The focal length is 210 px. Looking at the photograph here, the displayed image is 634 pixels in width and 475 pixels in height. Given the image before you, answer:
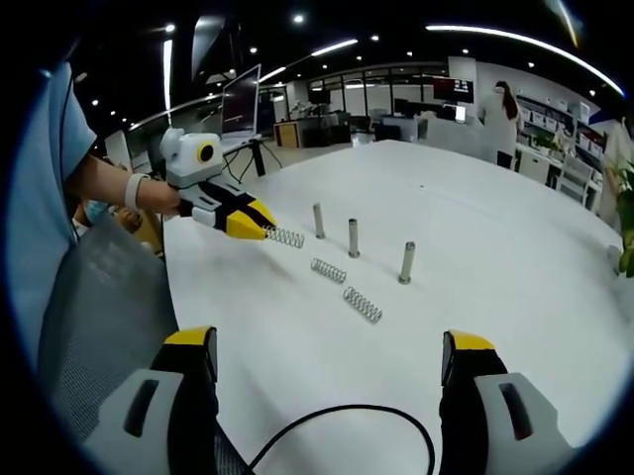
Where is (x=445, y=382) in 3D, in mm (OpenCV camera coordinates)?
(56, 66, 70)

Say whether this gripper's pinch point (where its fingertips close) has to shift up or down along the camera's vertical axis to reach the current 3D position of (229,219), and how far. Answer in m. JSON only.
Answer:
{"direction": "up", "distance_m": 0.086}

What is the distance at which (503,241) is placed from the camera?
0.28 meters

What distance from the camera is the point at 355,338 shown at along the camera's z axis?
198 millimetres

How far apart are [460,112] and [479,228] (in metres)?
3.07

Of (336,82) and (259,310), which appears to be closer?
(259,310)

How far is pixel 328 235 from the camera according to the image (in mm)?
354

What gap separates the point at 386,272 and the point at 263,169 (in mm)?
725

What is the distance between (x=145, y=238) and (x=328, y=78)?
5.87 meters

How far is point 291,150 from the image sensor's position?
4.49m

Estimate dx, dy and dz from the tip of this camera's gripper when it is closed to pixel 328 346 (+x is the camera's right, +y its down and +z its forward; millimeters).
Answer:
(-2, 45, 68)

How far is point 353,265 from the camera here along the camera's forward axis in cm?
28.7

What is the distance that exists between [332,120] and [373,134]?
1103mm

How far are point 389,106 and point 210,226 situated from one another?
6.00m

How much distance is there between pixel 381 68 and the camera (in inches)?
161.79

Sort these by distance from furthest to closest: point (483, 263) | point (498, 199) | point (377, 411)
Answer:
point (498, 199) > point (483, 263) > point (377, 411)

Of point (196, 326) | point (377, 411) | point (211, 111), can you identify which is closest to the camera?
point (377, 411)

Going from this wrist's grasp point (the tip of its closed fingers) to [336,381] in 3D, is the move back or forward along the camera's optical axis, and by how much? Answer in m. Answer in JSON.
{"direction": "forward", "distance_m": 0.036}

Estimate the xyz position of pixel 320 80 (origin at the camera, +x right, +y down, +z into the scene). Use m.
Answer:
(-0.164, -4.598, 4.706)

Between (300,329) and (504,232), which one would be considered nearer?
(300,329)

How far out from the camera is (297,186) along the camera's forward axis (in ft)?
1.83

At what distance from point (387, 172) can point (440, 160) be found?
315 mm

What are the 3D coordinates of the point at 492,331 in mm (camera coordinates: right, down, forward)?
(190, 102, 167)

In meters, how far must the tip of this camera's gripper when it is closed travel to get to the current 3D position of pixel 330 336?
0.09

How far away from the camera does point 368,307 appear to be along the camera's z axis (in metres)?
0.22

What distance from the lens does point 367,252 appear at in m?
0.31
